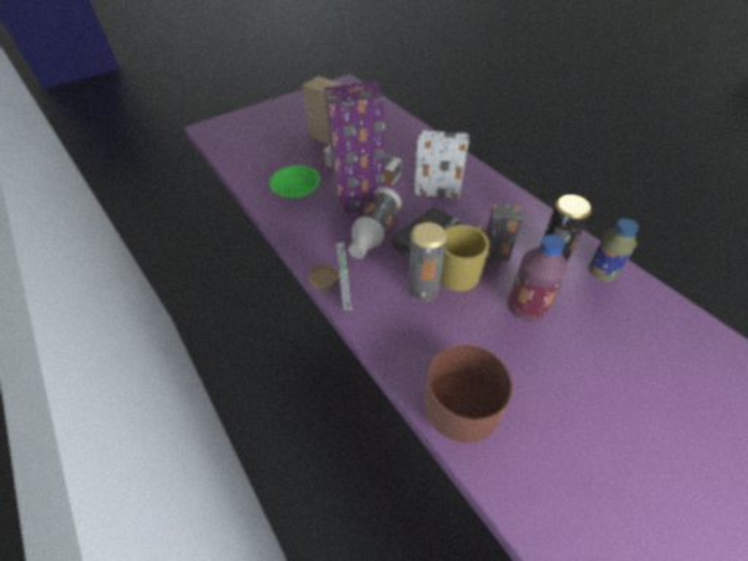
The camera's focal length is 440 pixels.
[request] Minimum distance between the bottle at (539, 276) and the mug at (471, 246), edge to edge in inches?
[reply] 2.2 inches
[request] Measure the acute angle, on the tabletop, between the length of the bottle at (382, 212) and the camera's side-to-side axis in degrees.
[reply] 68°
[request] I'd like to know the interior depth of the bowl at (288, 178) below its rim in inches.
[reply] 0.8 inches
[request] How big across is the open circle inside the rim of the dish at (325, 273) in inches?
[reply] 1.9 inches
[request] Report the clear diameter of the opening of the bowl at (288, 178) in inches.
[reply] 3.8 inches
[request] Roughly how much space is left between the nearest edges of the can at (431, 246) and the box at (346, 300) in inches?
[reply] 3.9 inches
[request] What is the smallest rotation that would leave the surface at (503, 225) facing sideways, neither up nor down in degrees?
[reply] 1°
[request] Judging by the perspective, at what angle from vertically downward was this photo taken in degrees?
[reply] 41°
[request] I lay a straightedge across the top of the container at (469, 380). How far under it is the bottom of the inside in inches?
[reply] 2.7 inches
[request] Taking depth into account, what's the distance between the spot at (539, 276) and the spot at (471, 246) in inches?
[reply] 6.2 inches
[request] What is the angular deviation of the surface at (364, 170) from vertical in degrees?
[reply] 0°
